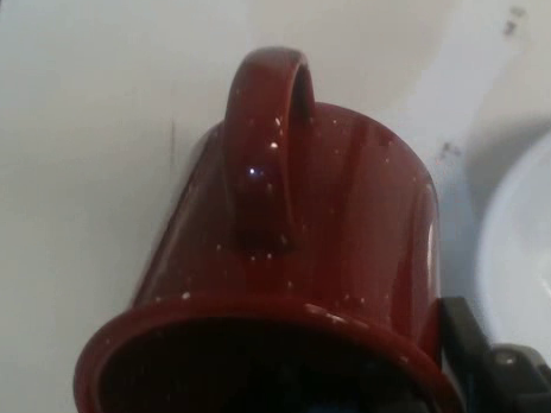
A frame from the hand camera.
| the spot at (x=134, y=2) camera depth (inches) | 16.0 |
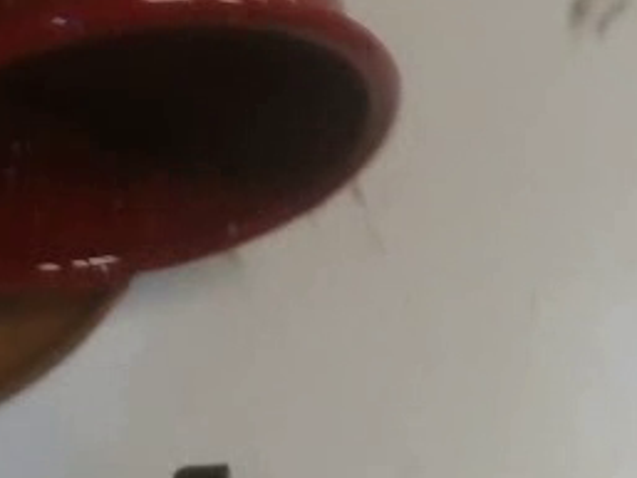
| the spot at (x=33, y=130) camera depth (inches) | 12.4 |
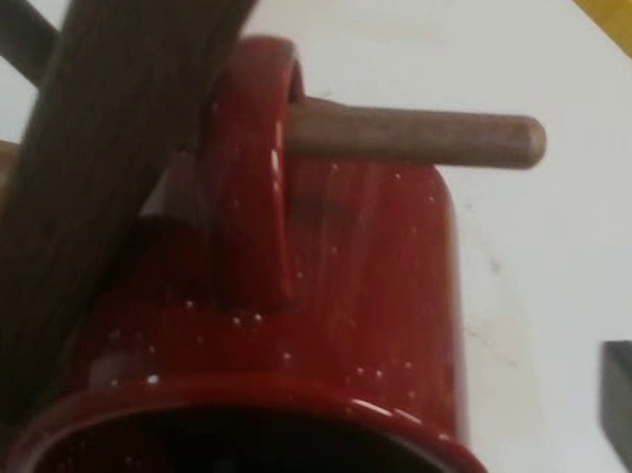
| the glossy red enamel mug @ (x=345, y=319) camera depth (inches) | 6.5 |
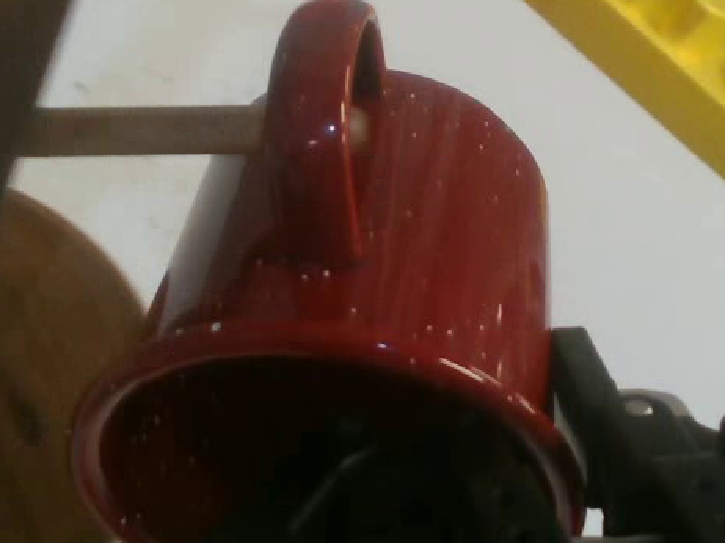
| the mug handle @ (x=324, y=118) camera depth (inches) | 5.4 |
